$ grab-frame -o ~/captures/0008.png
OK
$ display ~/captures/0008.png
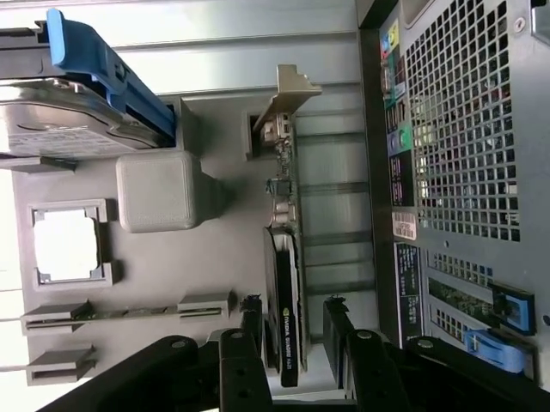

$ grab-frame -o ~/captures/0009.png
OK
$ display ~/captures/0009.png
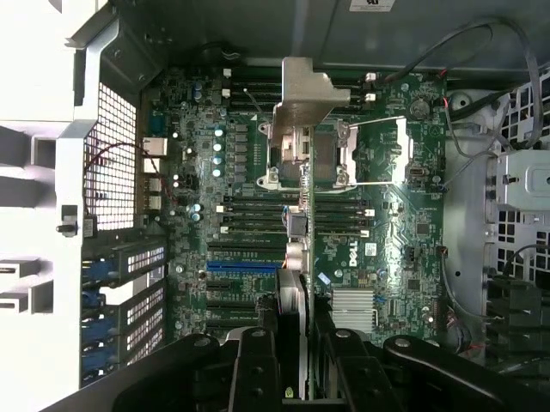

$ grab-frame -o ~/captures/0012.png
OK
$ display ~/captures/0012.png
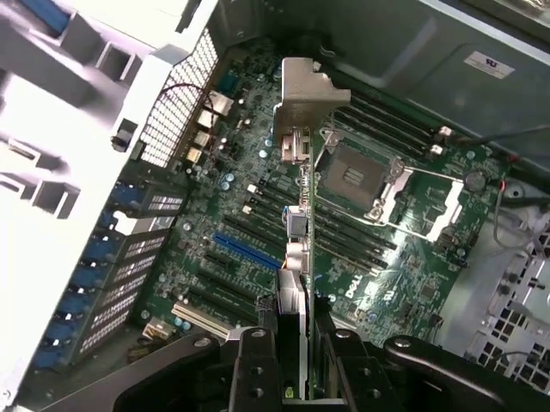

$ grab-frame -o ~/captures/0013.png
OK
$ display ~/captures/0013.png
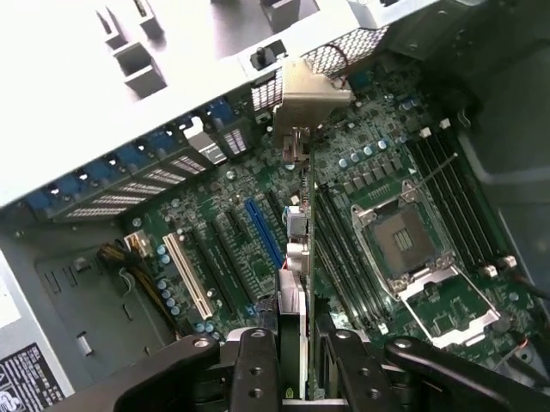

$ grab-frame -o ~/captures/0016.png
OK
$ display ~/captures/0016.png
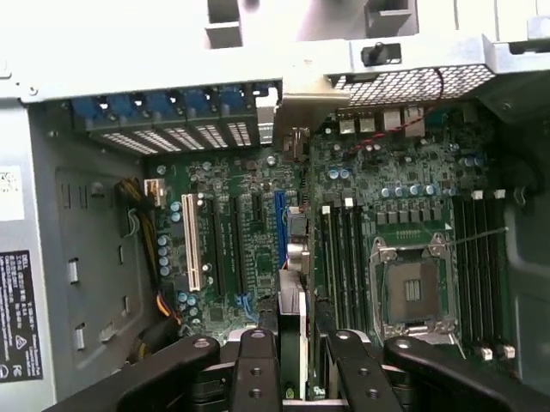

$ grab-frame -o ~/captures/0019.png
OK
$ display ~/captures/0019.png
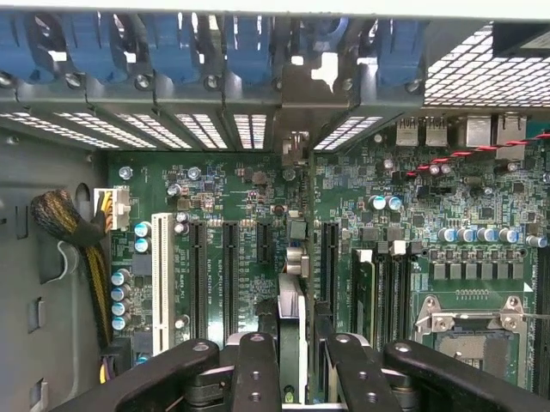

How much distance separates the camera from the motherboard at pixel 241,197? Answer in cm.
~20.8 cm
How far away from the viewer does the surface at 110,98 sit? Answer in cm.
~10.0 cm
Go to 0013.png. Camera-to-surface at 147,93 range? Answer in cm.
~32.7 cm
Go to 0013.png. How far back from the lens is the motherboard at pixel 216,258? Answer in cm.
~32.0 cm
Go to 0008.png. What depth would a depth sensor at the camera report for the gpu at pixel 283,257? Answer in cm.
~18.8 cm
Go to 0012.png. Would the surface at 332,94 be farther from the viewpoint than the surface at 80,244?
no
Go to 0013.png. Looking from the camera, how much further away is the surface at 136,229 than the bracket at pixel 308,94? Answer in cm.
~20.6 cm
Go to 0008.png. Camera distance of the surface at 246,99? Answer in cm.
~25.7 cm
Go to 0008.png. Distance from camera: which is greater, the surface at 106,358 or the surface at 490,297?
the surface at 106,358
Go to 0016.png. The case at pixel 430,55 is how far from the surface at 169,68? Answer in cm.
~12.4 cm
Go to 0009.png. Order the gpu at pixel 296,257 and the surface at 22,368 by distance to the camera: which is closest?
the gpu at pixel 296,257
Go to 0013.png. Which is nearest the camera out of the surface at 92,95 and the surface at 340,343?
the surface at 340,343
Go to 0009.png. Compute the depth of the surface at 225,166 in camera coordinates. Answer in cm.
~34.6 cm
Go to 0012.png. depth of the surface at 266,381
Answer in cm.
~7.9 cm
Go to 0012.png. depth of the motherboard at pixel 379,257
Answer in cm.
~34.0 cm
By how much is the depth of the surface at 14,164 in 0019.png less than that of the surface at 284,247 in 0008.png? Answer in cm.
5.3 cm
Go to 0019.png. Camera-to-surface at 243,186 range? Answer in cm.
~20.8 cm
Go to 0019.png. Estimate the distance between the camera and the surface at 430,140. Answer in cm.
~19.6 cm
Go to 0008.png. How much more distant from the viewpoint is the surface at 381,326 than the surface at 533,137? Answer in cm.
~13.8 cm
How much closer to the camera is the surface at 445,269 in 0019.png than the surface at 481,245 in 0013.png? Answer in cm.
10.8 cm
